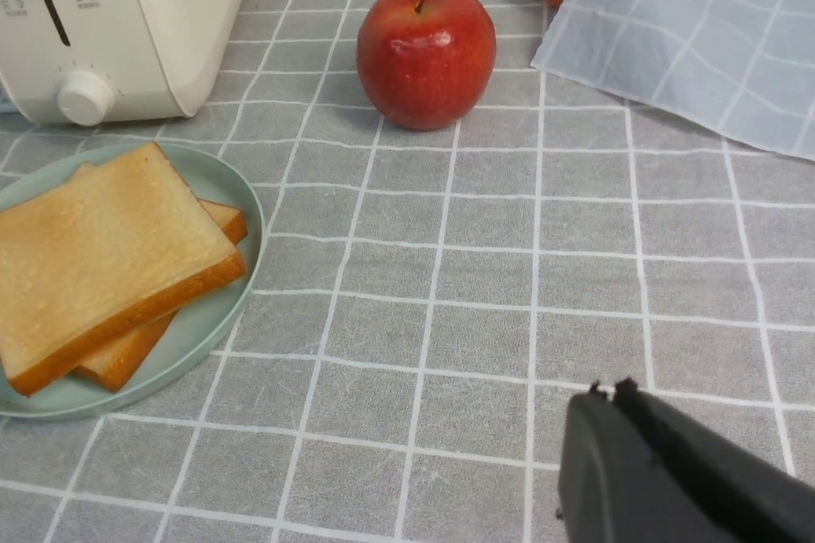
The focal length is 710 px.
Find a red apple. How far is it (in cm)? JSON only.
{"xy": [426, 53], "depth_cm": 39.0}
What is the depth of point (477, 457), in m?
0.30
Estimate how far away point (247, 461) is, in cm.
31.0
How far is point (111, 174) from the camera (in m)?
0.39
